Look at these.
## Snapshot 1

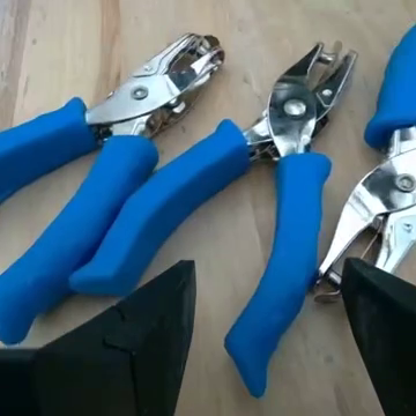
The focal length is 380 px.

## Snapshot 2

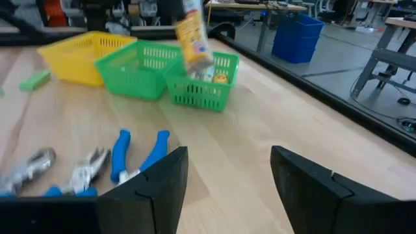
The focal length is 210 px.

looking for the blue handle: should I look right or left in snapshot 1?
right

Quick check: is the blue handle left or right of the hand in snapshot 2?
left

